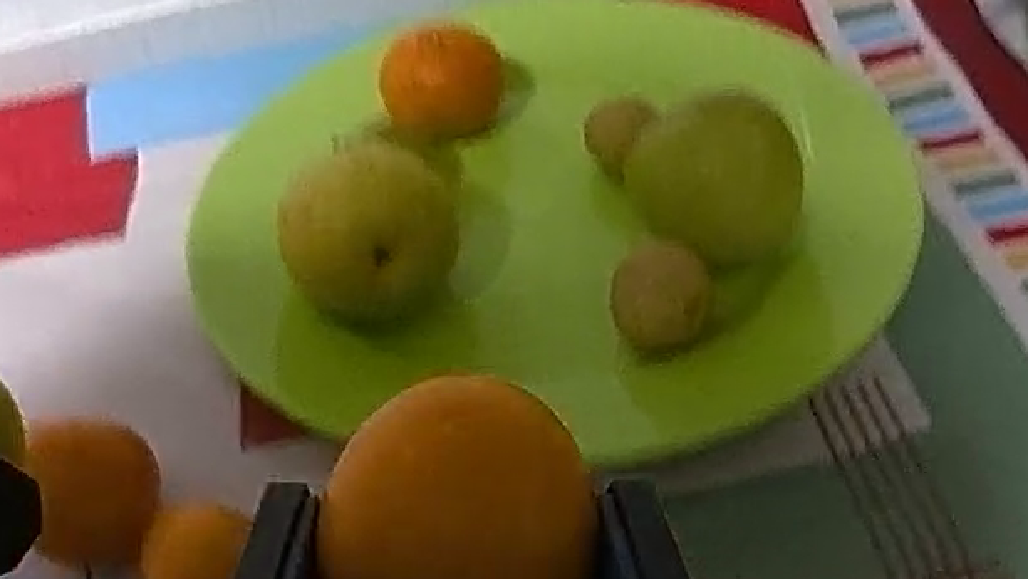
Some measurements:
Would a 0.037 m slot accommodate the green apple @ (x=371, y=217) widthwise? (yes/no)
no

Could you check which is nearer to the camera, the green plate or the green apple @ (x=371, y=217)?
the green apple

